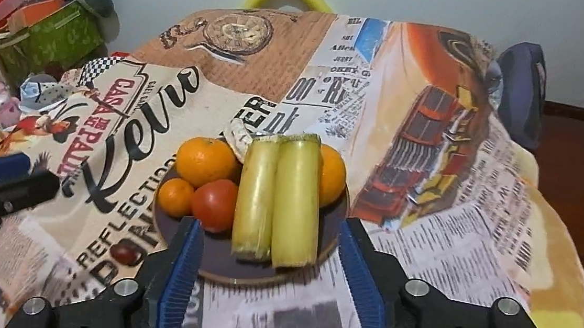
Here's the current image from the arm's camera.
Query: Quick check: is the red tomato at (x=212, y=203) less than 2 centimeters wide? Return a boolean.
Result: False
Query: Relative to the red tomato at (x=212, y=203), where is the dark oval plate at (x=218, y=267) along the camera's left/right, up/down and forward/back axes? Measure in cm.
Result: 0.6 centimeters to the right, 5.3 centimeters down and 1.7 centimeters back
